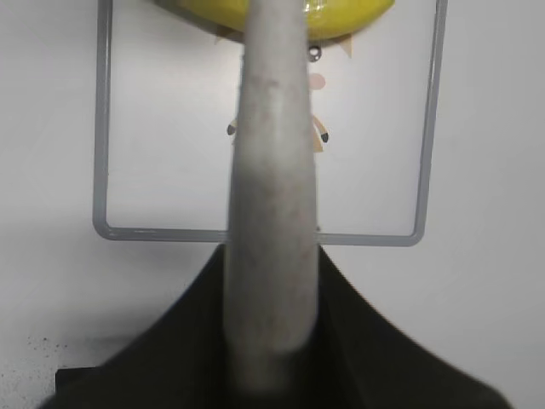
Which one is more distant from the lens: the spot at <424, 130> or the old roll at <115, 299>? Old roll not found
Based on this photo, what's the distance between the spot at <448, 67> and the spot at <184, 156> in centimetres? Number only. 19.3
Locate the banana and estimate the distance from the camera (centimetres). <341, 13>, 24.5 cm
